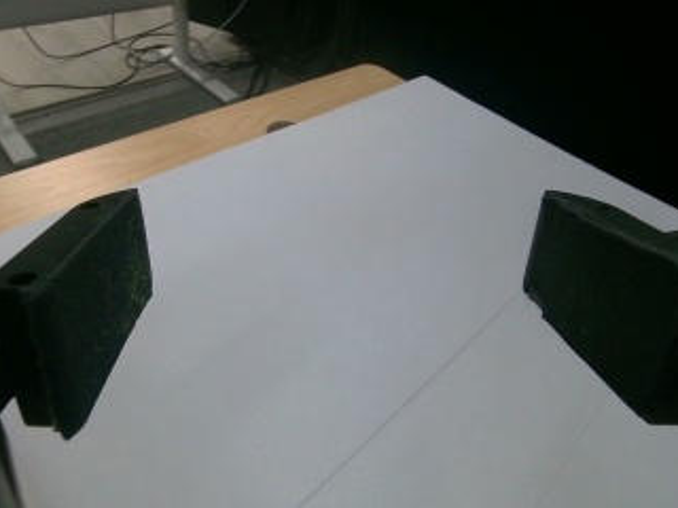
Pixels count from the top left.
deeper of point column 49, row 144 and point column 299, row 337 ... Point column 49, row 144
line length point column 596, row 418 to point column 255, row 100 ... 20 inches
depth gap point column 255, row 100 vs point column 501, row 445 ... 12 inches
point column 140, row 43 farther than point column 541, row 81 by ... 35 inches
